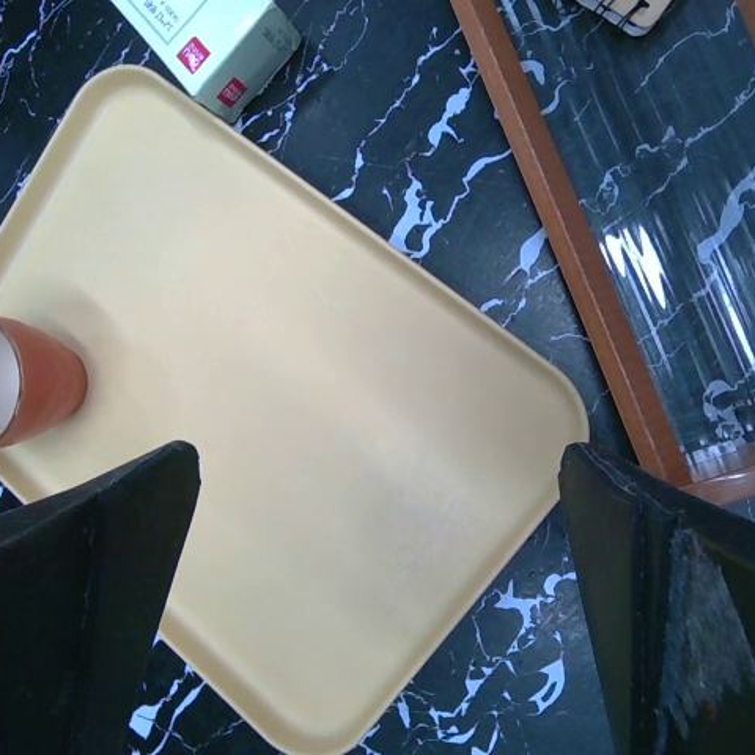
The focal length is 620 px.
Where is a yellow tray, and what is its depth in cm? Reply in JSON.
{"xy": [381, 436], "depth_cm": 28.6}
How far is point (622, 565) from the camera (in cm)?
10.9
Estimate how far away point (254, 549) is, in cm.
30.2
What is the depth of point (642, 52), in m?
0.259
